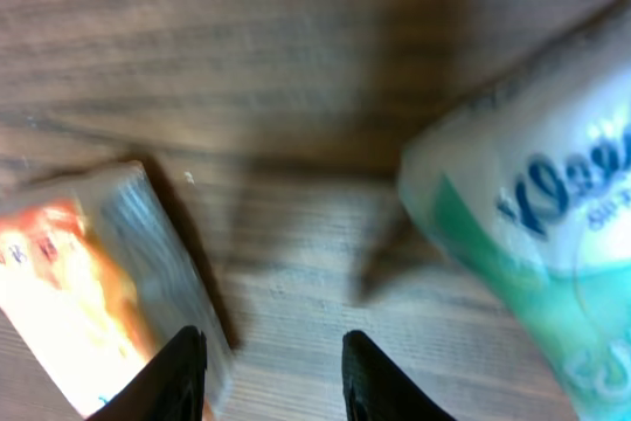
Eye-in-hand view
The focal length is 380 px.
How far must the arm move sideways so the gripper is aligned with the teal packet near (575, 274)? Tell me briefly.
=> Measured left/right from the fingertips, the teal packet near (575, 274) sits 43 mm to the right.
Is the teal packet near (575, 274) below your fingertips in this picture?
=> No.
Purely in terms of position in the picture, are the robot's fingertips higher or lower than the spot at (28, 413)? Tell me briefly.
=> The robot's fingertips are higher in the picture.
